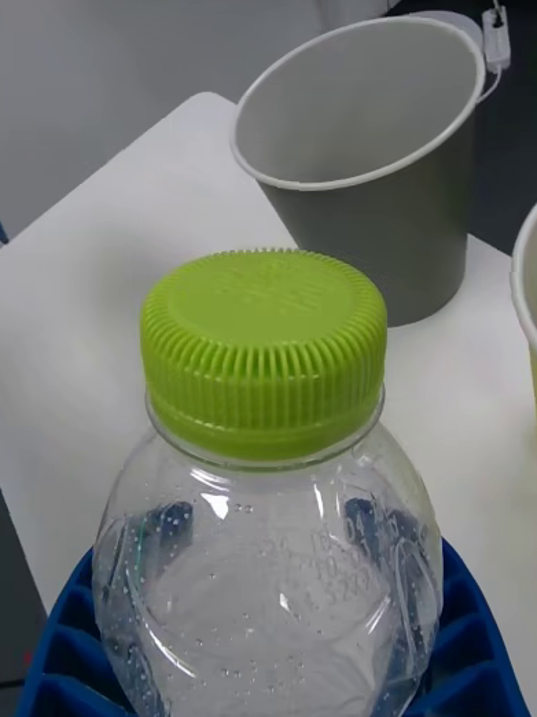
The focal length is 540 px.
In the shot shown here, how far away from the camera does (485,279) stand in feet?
1.865

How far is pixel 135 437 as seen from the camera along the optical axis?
62.4cm

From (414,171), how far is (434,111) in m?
0.171

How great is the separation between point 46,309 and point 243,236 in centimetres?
32.0

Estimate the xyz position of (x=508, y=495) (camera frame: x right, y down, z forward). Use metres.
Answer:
(0.204, 0.116, 0.458)

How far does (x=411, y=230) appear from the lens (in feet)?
1.434

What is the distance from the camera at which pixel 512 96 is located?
1.755m

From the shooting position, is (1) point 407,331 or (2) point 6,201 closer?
(1) point 407,331

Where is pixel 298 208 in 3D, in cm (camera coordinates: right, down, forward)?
(2.4, -12.0, 42.7)

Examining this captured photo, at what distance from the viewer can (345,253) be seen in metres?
0.466

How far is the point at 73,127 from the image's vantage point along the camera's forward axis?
1.706 metres

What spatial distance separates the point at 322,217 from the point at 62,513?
432 millimetres

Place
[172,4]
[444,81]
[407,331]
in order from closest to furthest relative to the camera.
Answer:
[444,81]
[407,331]
[172,4]

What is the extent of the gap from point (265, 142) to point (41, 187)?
4.894 feet

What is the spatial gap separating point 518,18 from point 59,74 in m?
1.656

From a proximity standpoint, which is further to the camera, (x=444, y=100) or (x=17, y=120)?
(x=17, y=120)

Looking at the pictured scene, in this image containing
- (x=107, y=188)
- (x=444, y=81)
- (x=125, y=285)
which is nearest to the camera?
(x=444, y=81)

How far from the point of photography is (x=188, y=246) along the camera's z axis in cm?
76.5

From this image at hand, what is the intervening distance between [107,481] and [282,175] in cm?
38.1

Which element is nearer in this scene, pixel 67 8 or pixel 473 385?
pixel 473 385

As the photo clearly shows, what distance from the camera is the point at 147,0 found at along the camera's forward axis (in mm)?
1628

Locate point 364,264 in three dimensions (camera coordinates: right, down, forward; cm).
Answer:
(8.5, -8.4, 47.7)

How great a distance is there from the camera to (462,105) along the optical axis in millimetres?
456
